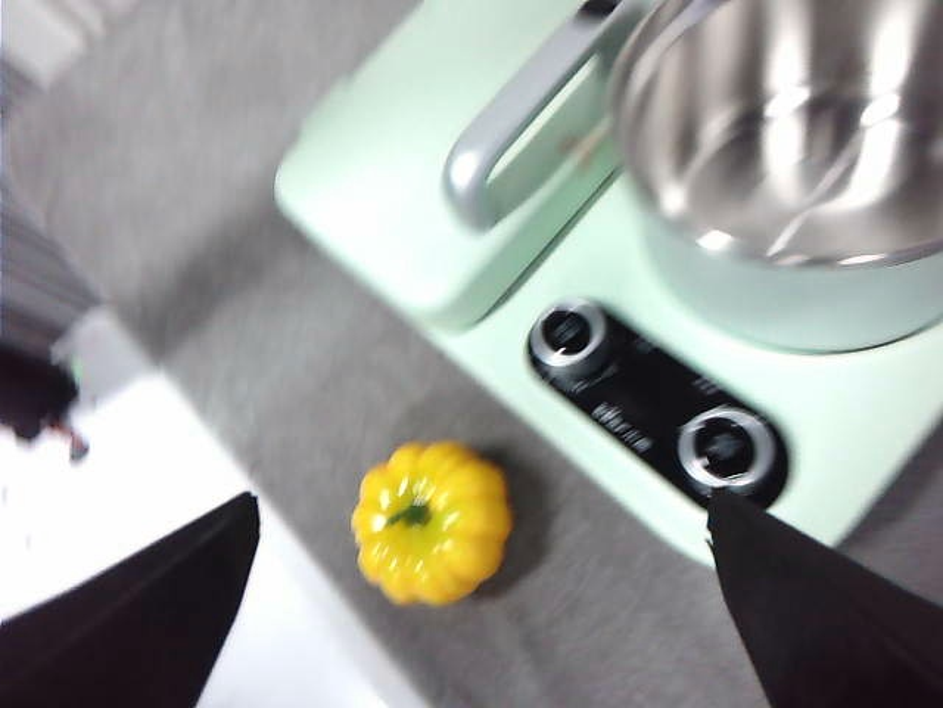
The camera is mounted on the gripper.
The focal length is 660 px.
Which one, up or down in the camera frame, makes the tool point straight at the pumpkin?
down

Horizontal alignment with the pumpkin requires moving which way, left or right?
left

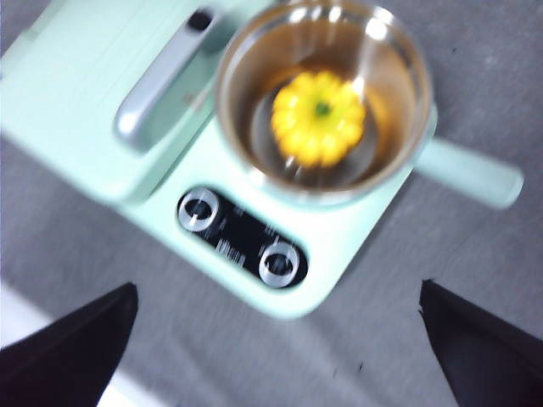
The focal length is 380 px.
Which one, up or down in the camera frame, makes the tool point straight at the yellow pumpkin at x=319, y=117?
up

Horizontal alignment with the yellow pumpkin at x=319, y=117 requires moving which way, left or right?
right

